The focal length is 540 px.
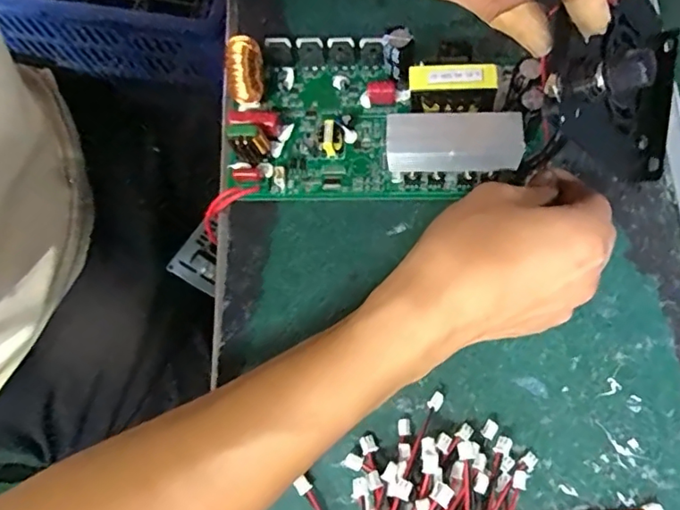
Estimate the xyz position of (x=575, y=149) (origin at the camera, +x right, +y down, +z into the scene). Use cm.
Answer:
(13.7, -6.2, 30.3)

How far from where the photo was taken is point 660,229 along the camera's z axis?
29.6cm

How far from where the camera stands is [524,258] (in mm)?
217

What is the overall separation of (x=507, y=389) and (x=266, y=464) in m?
0.138

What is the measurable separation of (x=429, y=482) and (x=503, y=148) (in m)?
0.169

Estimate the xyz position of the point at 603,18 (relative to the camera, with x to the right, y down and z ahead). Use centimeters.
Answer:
(11.0, -9.9, 21.5)

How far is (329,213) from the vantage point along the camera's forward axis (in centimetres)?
32.8

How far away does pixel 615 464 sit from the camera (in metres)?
0.266

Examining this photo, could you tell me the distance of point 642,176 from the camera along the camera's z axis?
270 millimetres

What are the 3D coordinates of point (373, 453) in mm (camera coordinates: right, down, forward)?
(18, 103, 282)

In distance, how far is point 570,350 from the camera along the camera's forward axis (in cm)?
28.5

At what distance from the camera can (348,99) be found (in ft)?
1.122

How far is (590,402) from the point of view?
277 millimetres

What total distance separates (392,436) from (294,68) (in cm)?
23.1

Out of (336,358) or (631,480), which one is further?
(631,480)

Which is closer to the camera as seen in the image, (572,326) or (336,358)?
(336,358)

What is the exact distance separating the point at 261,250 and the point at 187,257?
0.121 metres

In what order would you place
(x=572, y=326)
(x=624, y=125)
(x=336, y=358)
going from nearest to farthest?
(x=336, y=358)
(x=624, y=125)
(x=572, y=326)

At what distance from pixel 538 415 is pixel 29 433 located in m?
0.401

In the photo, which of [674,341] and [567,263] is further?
[674,341]

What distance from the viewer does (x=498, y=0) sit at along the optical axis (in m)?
0.230

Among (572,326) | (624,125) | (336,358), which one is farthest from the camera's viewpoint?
(572,326)

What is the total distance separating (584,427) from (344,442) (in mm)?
127
